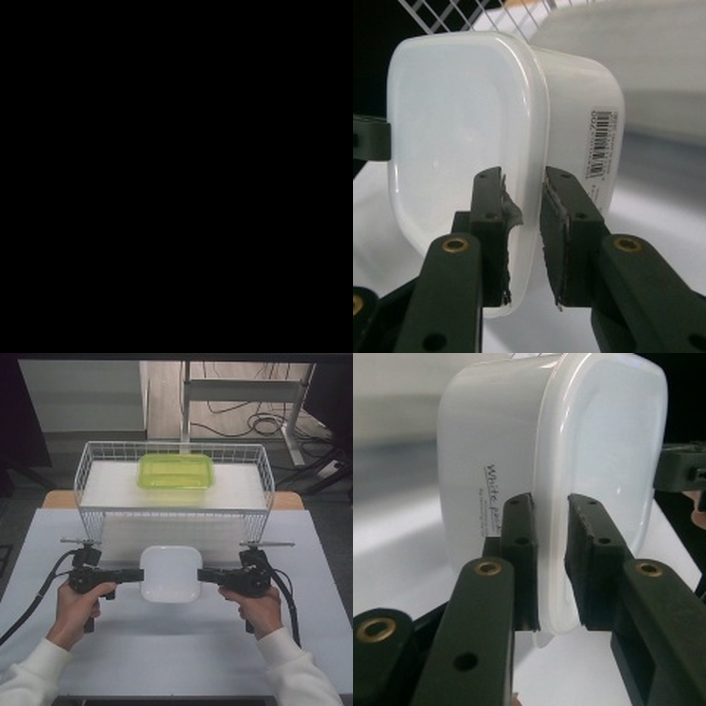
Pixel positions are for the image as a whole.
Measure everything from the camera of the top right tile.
Of the point at (411, 209) and the container located at (464, 125), the lower depth value goes to the container located at (464, 125).
The point at (674, 180) sits deeper in the scene than the point at (583, 65), by 9 cm.
The point at (510, 218) has a depth from the camera of 10 cm.
The estimated depth of the point at (587, 21) from the camera is 36 cm.
The depth of the point at (649, 238) is 22 cm.
The point at (353, 133) and the container located at (464, 125) are 9 cm apart.
The estimated depth of the point at (353, 133) from the camera is 19 cm.
